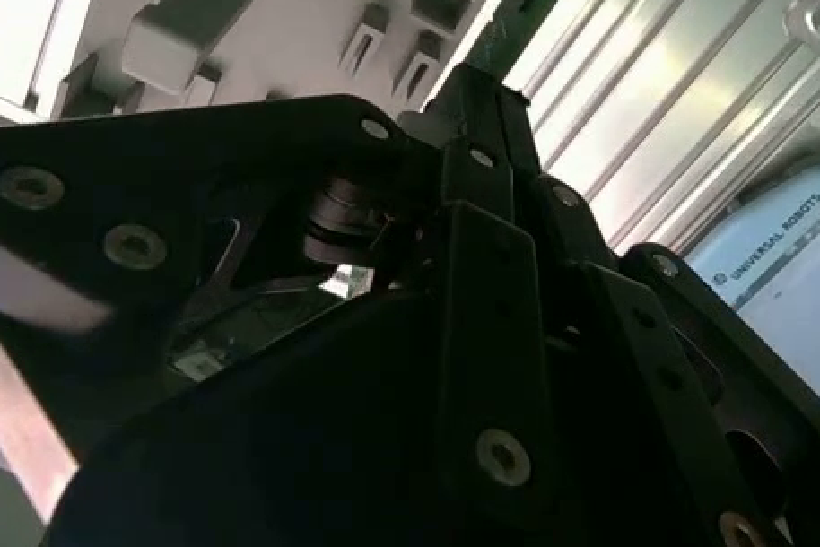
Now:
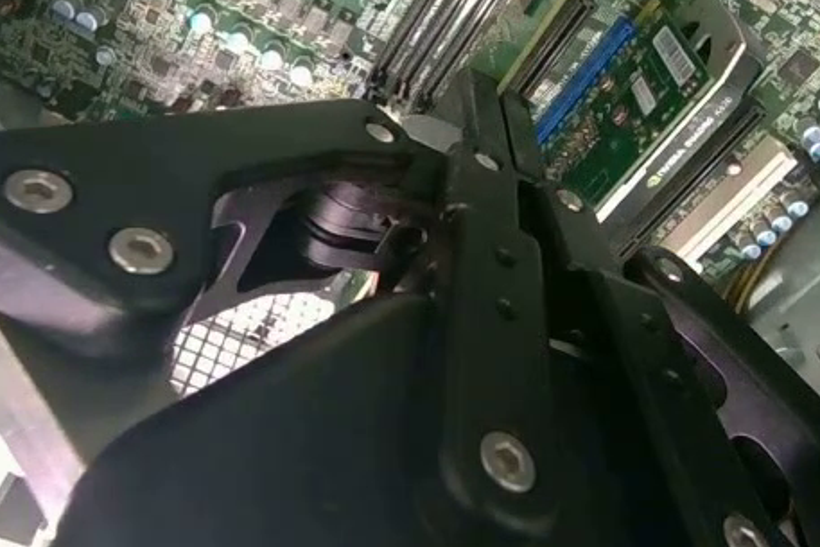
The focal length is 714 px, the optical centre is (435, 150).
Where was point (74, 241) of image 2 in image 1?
on the gripper
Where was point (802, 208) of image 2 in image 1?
out of view
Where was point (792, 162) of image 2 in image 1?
out of view
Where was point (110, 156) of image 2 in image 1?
on the gripper
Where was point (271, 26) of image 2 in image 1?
out of view
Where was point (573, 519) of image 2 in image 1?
on the gripper
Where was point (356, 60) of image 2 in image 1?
out of view
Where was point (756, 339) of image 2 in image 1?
on the gripper
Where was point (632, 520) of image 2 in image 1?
on the gripper
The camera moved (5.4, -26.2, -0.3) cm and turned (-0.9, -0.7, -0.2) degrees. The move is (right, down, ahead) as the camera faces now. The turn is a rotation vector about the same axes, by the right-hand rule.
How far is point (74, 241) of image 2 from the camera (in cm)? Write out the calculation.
In image 1: it moves with the camera, so can't triangulate
Estimated depth ≈ 7.1 cm
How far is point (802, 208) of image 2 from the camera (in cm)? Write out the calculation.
In image 1: out of view, so can't triangulate
Estimated depth ≈ 29.4 cm
